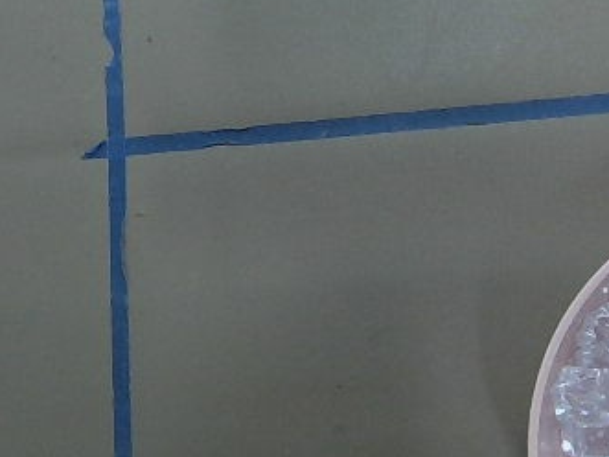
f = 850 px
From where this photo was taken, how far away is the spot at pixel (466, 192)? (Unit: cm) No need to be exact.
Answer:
43
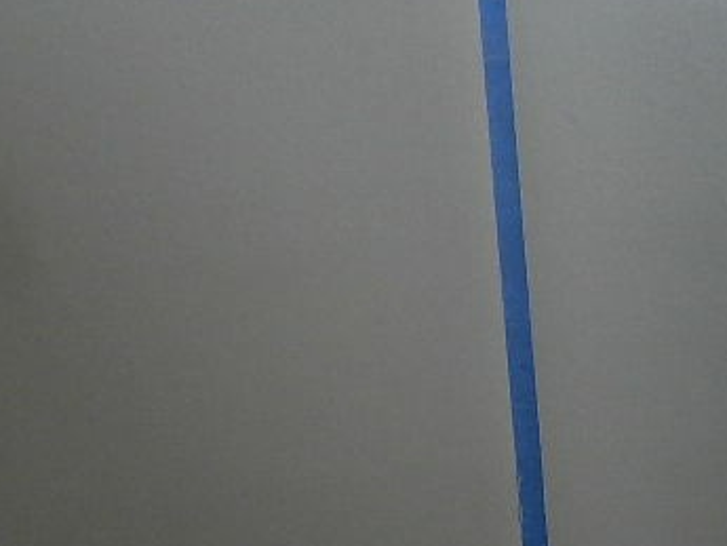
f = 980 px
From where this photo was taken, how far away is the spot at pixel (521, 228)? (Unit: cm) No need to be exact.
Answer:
36
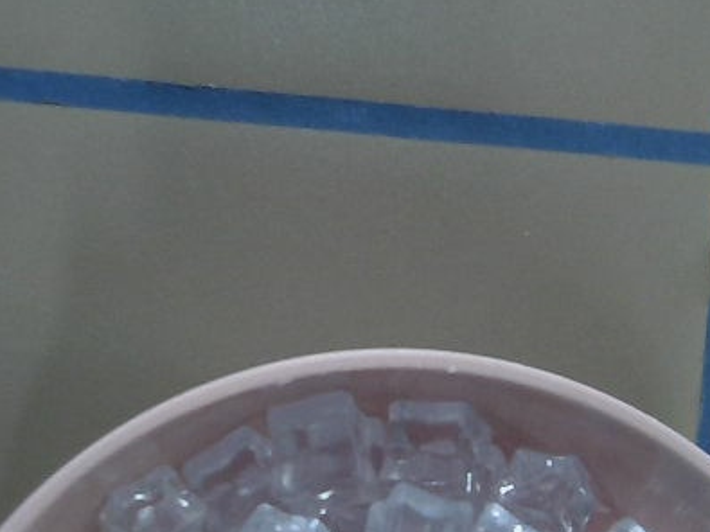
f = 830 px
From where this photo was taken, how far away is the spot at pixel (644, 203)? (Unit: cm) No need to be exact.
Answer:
26
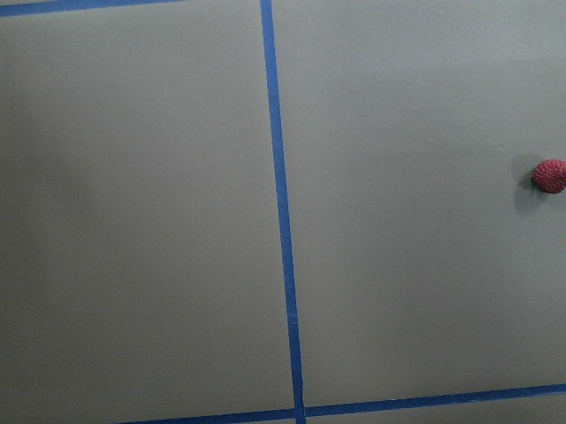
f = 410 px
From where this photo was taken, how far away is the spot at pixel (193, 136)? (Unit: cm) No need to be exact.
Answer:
37
